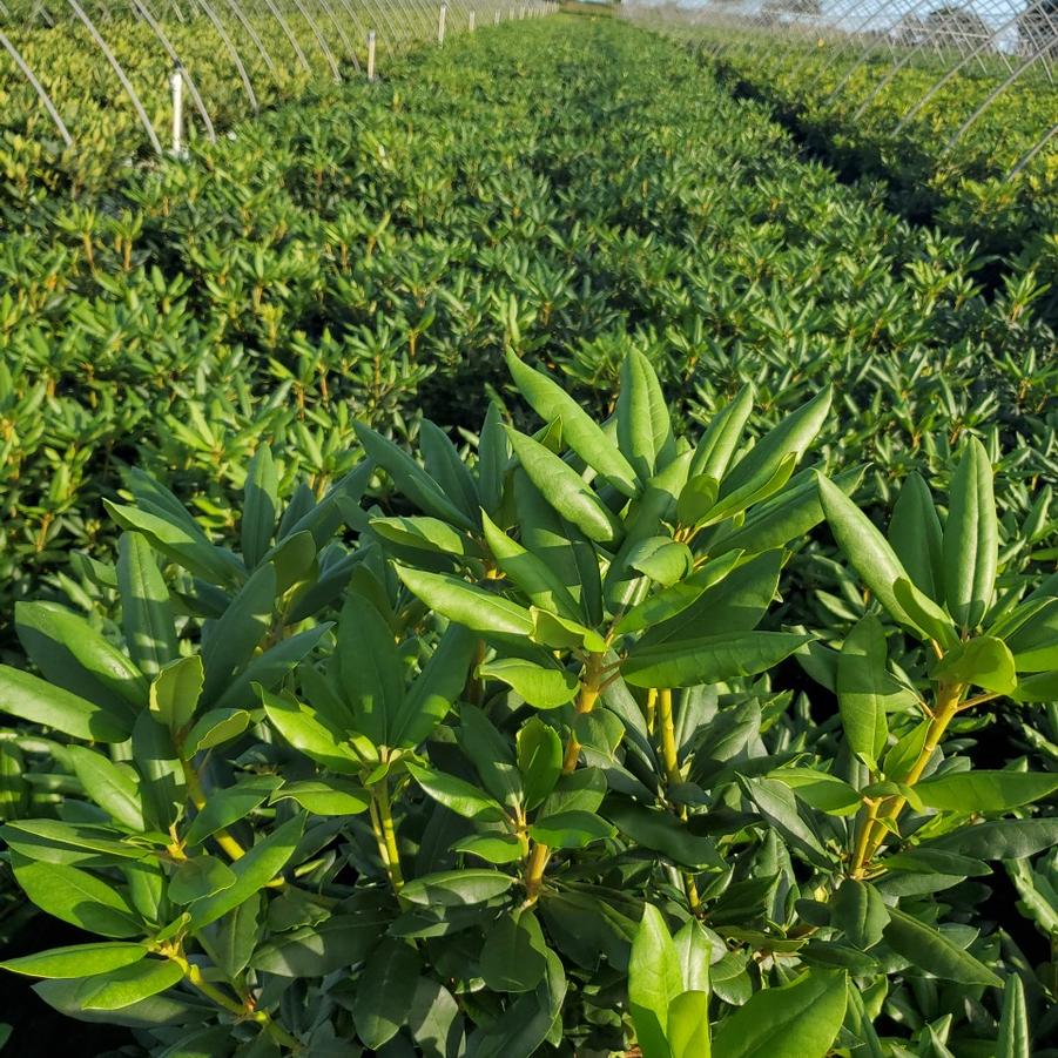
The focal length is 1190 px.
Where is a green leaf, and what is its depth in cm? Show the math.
Pixel: (970, 538)
Opposite edges: (968, 627), (975, 437)
Apparent span = sqrt((975 - 968)^2 + (627 - 437)^2) = 190 px
Physical span: about 11.8 cm
Depth = focal length * physical span / apparent span = 1190 * 11.8 / 190 = 73.9 cm
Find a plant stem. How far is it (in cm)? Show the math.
Pixel: (567, 767)
Opposite edges: (527, 905), (598, 654)
Apparent span = sqrt((598 - 527)^2 + (905 - 654)^2) = 261 px
Physical span: about 16.9 cm
Depth = focal length * physical span / apparent span = 1190 * 16.9 / 261 = 77.1 cm
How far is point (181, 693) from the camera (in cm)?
69.4
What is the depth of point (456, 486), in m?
0.84
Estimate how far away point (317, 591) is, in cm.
86.6
